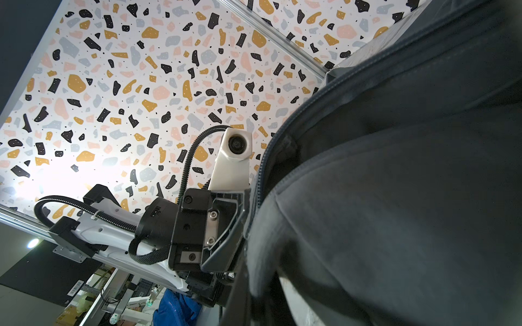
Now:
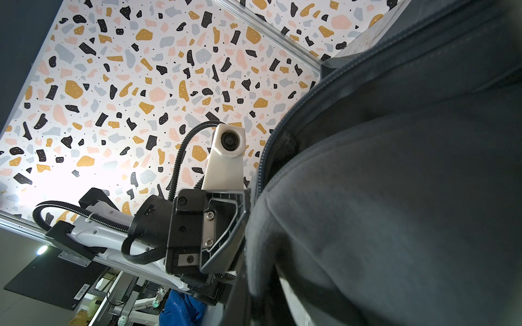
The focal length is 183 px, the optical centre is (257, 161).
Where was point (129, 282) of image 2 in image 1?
[124, 280]
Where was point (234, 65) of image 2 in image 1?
[239, 67]
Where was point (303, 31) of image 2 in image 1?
[309, 38]
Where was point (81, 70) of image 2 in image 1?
[85, 65]
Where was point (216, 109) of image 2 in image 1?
[219, 110]
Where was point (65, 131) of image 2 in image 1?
[66, 125]
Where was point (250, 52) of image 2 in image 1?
[255, 56]
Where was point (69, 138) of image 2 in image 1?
[70, 132]
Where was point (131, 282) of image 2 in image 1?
[126, 280]
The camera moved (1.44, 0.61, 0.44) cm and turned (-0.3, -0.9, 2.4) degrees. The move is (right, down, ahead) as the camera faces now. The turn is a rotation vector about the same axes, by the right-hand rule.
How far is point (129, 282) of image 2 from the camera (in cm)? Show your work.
Same point in image 1: (124, 280)
Lens distortion: small, but non-square pixels can throw off triangulation
Estimated depth ≈ 80.8 cm
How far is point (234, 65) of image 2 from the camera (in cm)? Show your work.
Same point in image 1: (239, 67)
Lens distortion: small, but non-square pixels can throw off triangulation
Estimated depth ≈ 74.4 cm
